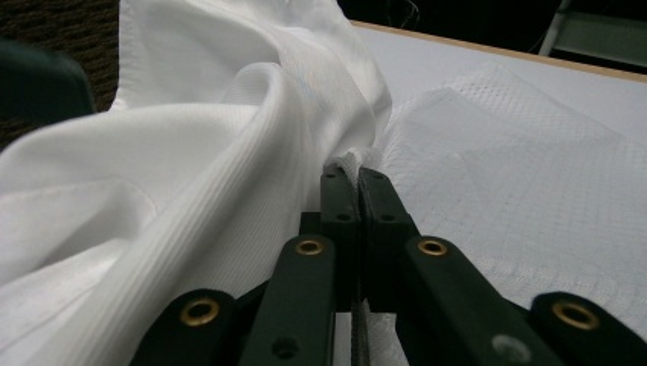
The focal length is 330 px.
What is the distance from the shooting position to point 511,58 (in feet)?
1.280

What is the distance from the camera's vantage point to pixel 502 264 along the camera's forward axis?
189 millimetres

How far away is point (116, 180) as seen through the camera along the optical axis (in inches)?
5.65

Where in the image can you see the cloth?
(191, 176)

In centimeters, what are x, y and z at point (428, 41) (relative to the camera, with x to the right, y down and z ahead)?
(14.0, -18.8, 43.6)

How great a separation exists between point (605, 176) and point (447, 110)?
5.06 inches

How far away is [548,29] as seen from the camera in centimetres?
130.7

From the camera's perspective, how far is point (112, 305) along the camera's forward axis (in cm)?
6.3

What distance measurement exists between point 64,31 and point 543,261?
39.2cm

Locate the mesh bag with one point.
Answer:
(519, 153)

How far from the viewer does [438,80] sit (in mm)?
358

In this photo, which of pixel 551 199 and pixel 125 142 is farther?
pixel 551 199

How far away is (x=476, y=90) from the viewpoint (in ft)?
1.093

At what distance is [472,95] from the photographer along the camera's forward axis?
12.85 inches

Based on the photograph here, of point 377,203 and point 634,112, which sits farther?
point 634,112

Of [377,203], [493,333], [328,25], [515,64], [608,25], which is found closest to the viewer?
[493,333]

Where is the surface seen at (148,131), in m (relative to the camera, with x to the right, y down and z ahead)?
(-0.076, -0.023, 0.145)

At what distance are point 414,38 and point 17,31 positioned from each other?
16.34 inches

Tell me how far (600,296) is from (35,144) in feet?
0.894
